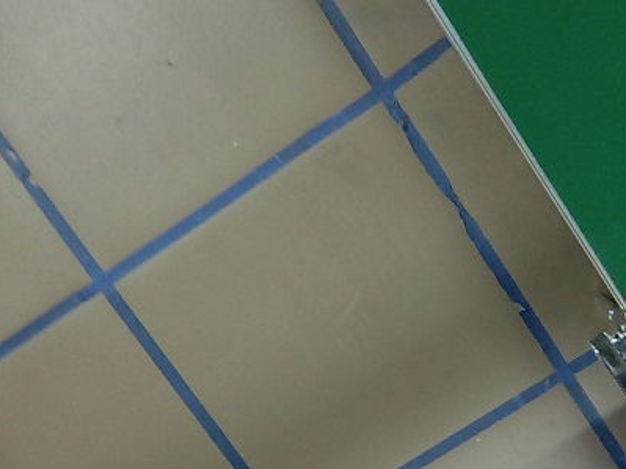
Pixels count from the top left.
### Along the viewing direction, how far away is the surface at (80, 132)?
20.5 inches

### Along the viewing direction, how far away is the surface at (526, 24)?
16.4 inches

### Along the viewing direction, how far away is the surface at (344, 264)?
20.3 inches

